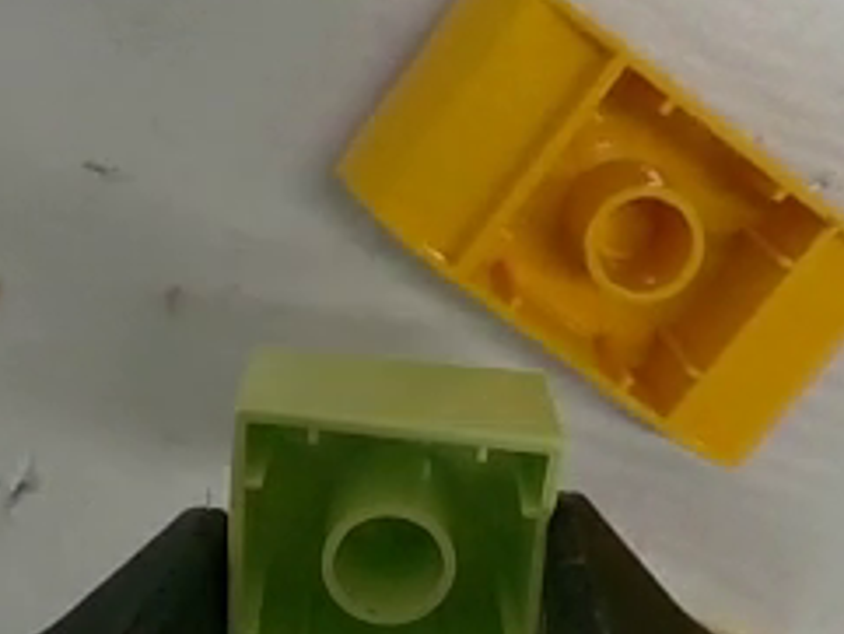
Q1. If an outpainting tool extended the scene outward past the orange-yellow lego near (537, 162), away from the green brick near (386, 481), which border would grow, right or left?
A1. right

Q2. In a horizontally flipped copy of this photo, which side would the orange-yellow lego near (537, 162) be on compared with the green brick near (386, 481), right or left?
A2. left

